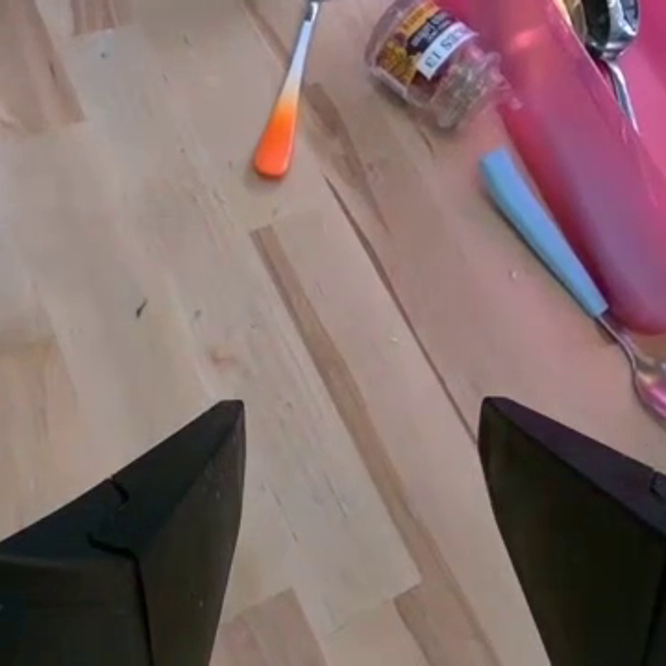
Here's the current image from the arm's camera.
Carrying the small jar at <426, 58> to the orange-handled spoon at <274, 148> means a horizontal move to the left in the frame.
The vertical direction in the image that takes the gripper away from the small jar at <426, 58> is down.
